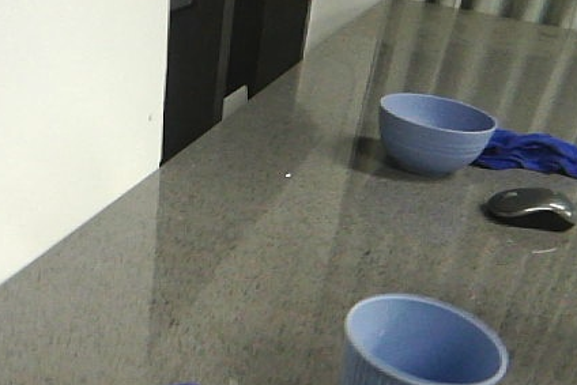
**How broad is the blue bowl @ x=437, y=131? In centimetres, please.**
13.1

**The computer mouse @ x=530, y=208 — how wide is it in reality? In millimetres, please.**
43

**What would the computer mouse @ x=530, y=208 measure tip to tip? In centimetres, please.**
9.3

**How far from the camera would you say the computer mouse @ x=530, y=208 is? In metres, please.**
0.731

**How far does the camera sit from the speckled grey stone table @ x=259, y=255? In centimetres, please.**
61.1

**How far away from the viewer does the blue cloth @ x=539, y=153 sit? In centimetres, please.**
91.3

